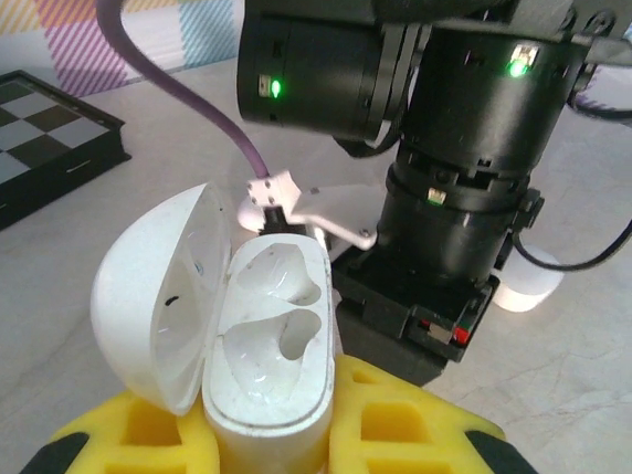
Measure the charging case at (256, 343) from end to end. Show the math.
Actual size: about 4.1 cm
Endpoints: (124, 233), (330, 405)
Apparent size = sqrt((330 - 124)^2 + (405 - 233)^2) = 268 px
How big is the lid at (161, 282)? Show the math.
Actual size: about 3.4 cm
Endpoints: (132, 389), (186, 191)
Apparent size = sqrt((186 - 132)^2 + (389 - 191)^2) = 205 px
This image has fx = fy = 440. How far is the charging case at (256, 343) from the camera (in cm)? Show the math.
Depth = focal length * actual size / apparent size = 440 * 4.1 / 268 = 6.7 cm
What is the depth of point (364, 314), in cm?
20.1
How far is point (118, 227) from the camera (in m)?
0.37
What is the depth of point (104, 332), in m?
0.06
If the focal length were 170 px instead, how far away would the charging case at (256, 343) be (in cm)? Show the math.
Depth = focal length * actual size / apparent size = 170 * 4.1 / 268 = 2.6 cm
